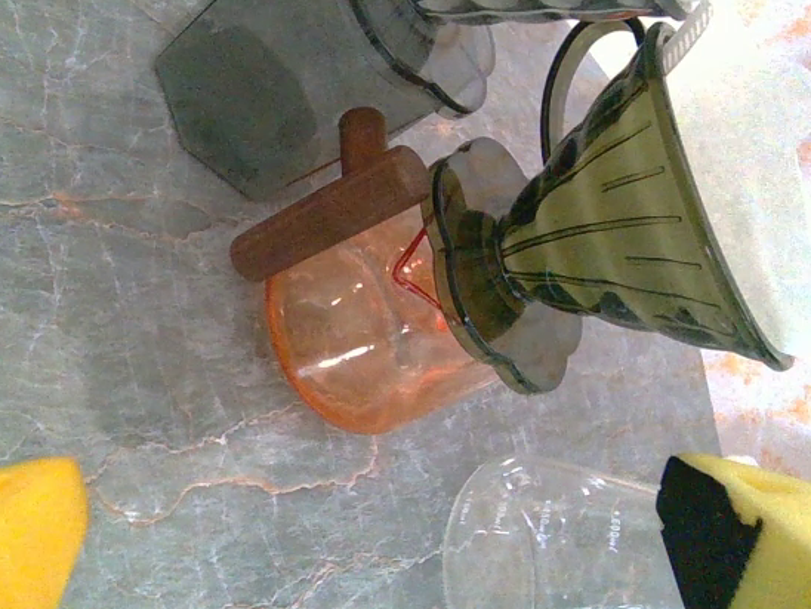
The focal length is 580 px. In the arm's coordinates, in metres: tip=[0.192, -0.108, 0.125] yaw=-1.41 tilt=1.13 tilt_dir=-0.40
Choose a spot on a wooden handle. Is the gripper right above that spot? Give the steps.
Wooden handle: at (326, 211)
Going straight down, the gripper lands at: (65, 506)
Gap right in the picture ≈ 0.041 m
Gap up in the picture ≈ 0.091 m
Picture right, in the arm's axes = (cos(yaw), sin(yaw)) = (cos(-1.41), sin(-1.41)) = (0.160, -0.987)
Picture up, in the arm's axes = (-sin(yaw), cos(yaw)) = (0.987, 0.160)
Move = gap right × picture right + gap up × picture up = 0.041 × (0.160, -0.987) + 0.091 × (0.987, 0.160) = (0.096, -0.026) m
Target = tip + move = (0.192, -0.108) + (0.096, -0.026) = (0.288, -0.134) m
Length of the move = √(0.096² + (-0.026)²) = 0.099 m
Lined up (within 0.02 m)? 0.099 ≥ 0.02, so no
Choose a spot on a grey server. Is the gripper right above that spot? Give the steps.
Grey server: at (267, 77)
Going straight down, the gripper lands at: (65, 506)
Gap right in the picture ≈ 0.018 m
Gap up in the picture ≈ 0.137 m
Picture right, in the arm's axes = (cos(yaw), sin(yaw)) = (cos(-1.41), sin(-1.41)) = (0.160, -0.987)
Picture up, in the arm's axes = (-sin(yaw), cos(yaw)) = (0.987, 0.160)
Move = gap right × picture right + gap up × picture up = 0.018 × (0.160, -0.987) + 0.137 × (0.987, 0.160) = (0.138, 0.004) m
Target = tip + move = (0.192, -0.108) + (0.138, 0.004) = (0.330, -0.104) m
Length of the move = √(0.138² + 0.004²) = 0.138 m
Lined up (within 0.02 m)? 0.138 ≥ 0.02, so no
